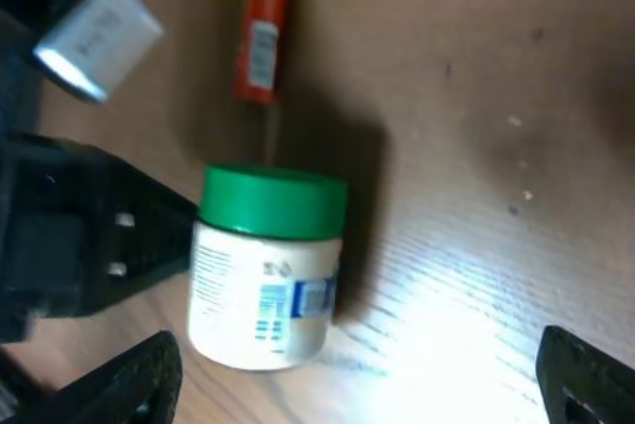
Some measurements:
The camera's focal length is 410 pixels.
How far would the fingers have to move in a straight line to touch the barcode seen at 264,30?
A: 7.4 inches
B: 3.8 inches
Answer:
A
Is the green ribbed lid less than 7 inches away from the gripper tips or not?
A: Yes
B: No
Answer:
A
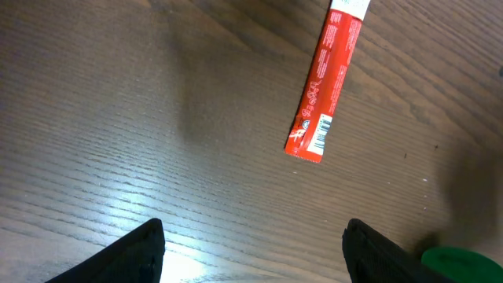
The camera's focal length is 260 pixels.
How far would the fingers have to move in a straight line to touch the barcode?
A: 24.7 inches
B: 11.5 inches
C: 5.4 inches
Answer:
C
